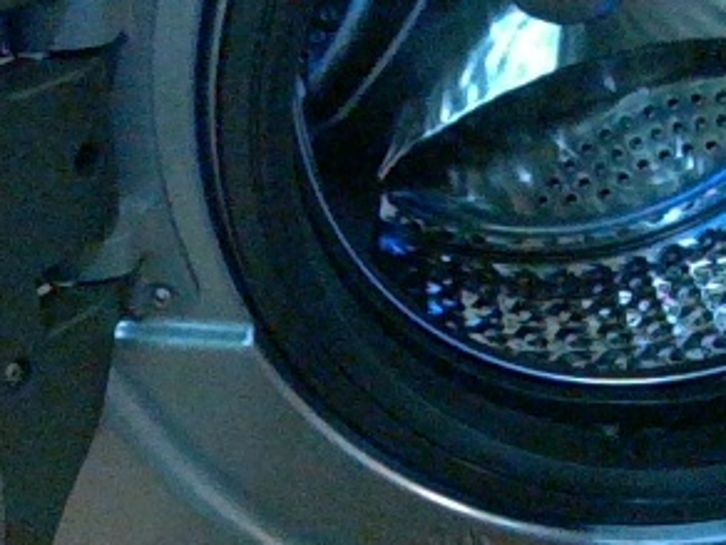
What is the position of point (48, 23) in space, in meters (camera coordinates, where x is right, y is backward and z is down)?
(-0.099, -0.318, -0.077)

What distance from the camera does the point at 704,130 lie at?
82.6cm

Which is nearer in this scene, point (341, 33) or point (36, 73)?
point (36, 73)

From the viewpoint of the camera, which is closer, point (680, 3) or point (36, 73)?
point (36, 73)

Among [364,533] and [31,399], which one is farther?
[364,533]

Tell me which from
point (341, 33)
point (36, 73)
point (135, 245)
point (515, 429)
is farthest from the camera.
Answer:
point (341, 33)

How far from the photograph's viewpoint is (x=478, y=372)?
19.71 inches

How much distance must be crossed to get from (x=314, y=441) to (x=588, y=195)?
1.577 feet

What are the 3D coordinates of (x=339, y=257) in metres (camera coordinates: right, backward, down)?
(-0.011, -0.460, -0.006)

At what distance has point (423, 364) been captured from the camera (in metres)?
0.477

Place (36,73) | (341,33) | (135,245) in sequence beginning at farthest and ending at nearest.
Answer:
(341,33)
(135,245)
(36,73)

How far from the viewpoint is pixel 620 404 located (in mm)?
506

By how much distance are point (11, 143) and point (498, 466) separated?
0.268 meters

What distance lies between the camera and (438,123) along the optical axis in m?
0.818

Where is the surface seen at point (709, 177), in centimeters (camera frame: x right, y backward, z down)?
(28.7, -83.8, -7.7)

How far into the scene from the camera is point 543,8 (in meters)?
0.771

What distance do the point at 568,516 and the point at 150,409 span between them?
202 mm

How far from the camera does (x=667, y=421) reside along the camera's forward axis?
498mm

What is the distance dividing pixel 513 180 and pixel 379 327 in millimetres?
411

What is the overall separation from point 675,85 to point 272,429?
520 millimetres

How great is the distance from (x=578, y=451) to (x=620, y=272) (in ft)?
1.089

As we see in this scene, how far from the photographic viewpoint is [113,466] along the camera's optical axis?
0.440 meters

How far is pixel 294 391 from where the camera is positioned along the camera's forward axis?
43.1 centimetres
